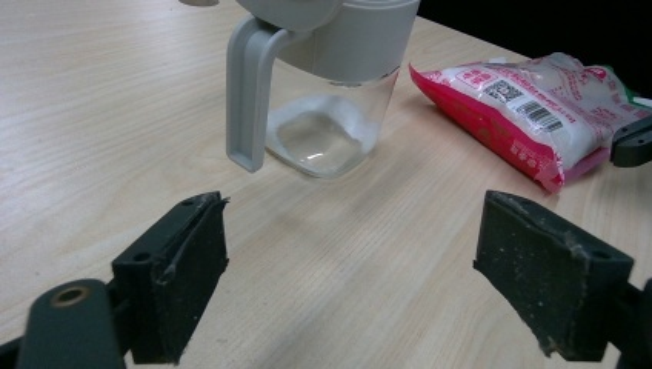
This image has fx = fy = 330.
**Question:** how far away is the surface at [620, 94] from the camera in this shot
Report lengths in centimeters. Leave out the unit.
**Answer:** 30.5

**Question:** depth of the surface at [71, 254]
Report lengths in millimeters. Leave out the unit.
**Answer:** 150

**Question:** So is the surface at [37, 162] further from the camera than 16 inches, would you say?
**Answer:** no

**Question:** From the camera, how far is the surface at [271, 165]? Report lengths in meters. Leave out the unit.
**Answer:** 0.214

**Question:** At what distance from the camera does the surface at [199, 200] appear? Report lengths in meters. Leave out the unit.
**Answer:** 0.087

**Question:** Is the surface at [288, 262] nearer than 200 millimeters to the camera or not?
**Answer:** yes

